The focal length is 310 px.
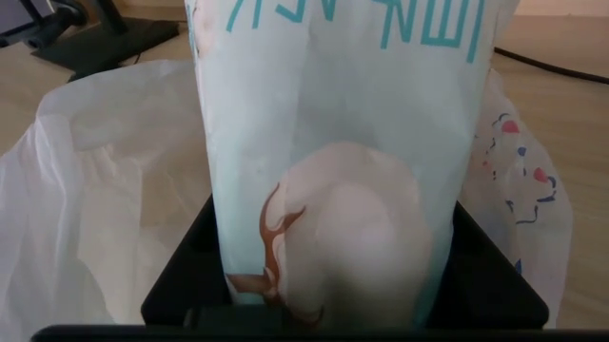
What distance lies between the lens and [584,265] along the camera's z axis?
0.621ft

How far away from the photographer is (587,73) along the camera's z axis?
29.6 cm

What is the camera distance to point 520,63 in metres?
0.339
